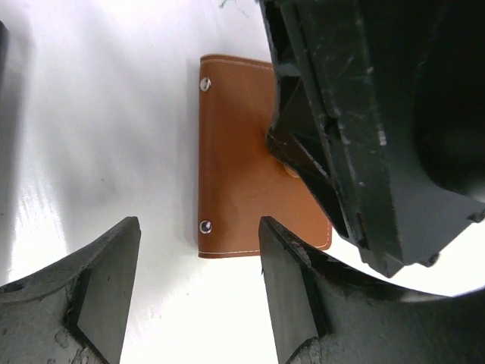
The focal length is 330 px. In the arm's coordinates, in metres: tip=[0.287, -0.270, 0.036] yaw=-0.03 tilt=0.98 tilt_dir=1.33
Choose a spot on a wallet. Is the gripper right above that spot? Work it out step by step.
Wallet: pixel (250, 189)
Going straight down, the gripper lands at: (184, 221)
Error right in the image: about 0.032 m
Error up in the image: about 0.016 m
Image right, in the arm's axes = (cos(yaw), sin(yaw)) = (cos(-0.03), sin(-0.03)) = (1.000, -0.030)
Image up, in the arm's axes = (-sin(yaw), cos(yaw)) = (0.030, 1.000)
Move = error right * image right + error up * image up = 0.032 * (1.000, -0.030) + 0.016 * (0.030, 1.000) = (0.032, 0.015) m
Goal = tip + move = (0.287, -0.270) + (0.032, 0.015) = (0.319, -0.255) m
Length of the move = sqrt(0.032^2 + 0.015^2) = 0.035 m
Lined up (within 0.02 m)? 0.035 >= 0.02, so no
